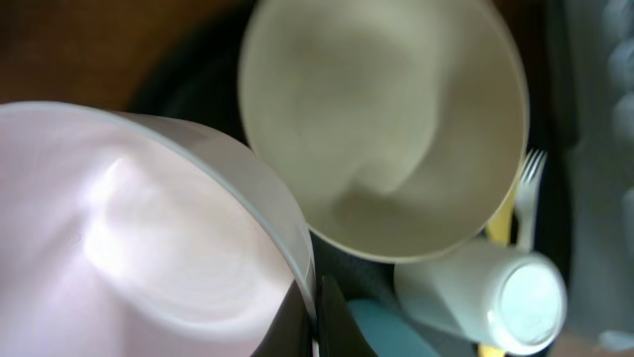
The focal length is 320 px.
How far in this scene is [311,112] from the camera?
238mm

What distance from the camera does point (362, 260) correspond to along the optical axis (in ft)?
0.790

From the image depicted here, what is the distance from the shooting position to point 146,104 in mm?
197

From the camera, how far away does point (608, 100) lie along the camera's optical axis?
0.842 ft

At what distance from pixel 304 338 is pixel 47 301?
111 millimetres

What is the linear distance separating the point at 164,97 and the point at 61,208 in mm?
111

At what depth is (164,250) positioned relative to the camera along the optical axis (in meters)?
0.125

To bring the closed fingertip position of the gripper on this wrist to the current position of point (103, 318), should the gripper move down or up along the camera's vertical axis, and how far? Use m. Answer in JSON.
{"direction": "down", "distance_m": 0.020}

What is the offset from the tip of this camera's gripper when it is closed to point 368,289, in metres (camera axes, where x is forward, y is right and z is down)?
(0.147, 0.039, 0.049)

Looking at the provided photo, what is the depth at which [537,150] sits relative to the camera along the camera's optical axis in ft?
0.938

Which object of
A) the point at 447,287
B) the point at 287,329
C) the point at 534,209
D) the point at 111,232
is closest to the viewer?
the point at 287,329

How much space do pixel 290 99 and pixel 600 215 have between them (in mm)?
269

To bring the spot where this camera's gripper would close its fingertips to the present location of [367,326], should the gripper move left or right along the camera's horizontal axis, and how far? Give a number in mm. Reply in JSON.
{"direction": "right", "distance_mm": 32}

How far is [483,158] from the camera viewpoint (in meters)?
0.244

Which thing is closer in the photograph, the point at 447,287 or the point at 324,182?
the point at 447,287

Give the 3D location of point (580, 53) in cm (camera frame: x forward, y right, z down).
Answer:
(27.5, 22.7, -10.9)

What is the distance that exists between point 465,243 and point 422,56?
15.4cm

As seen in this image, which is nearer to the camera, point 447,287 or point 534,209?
point 447,287

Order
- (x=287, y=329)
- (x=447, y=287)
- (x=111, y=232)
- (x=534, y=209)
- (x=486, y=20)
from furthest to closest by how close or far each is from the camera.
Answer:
(x=534, y=209) > (x=486, y=20) > (x=447, y=287) > (x=111, y=232) > (x=287, y=329)

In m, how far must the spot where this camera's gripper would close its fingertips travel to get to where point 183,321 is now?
0.070

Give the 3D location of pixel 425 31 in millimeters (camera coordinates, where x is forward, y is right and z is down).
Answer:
(252, 85, -117)

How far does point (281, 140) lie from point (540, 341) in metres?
0.193

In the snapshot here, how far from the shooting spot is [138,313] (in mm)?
129

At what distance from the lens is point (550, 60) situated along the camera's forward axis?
308mm

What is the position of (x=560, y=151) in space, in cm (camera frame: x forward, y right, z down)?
(29.4, 22.4, -2.6)

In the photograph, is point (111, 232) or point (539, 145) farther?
point (539, 145)

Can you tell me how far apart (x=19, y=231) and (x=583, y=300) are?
38.1 cm
